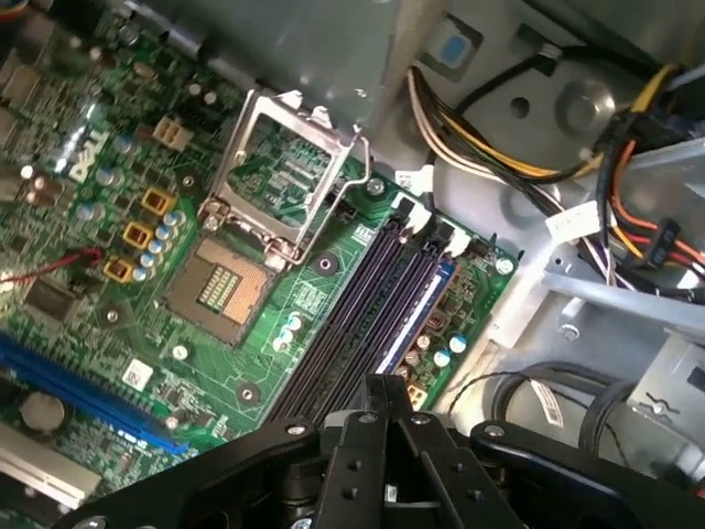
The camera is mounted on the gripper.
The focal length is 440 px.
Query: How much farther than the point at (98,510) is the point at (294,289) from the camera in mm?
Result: 131
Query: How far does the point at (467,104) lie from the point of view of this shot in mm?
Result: 207
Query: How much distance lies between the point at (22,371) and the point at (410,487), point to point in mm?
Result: 192
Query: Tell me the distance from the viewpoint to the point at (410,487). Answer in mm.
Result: 106
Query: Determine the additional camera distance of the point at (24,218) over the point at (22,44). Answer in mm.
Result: 29
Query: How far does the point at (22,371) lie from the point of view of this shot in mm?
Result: 200
